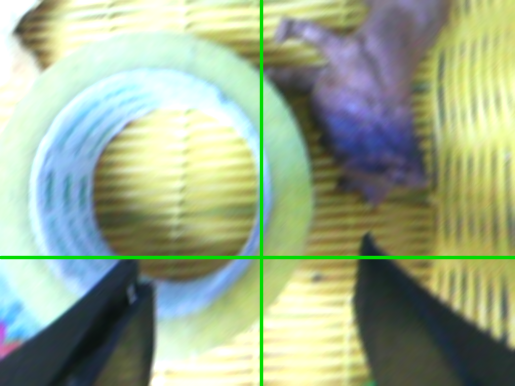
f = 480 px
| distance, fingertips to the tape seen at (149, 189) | 11.1 centimetres |
